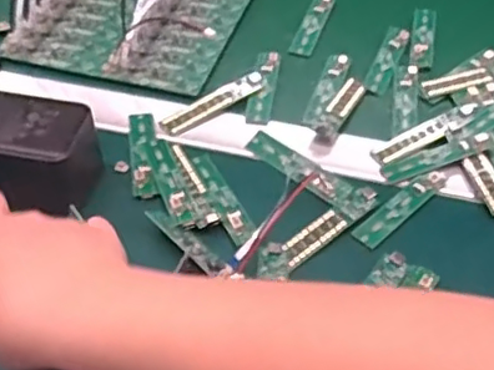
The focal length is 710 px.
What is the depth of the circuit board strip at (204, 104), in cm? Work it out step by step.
Edge pixels: (162, 132), (263, 77)
Real span ~ 8.4 cm
Apparent span = sqrt((263 - 162)**2 + (132 - 77)**2) = 115 px
Depth = focal length * real span / apparent span = 710 * 8.4 / 115 = 51.9 cm
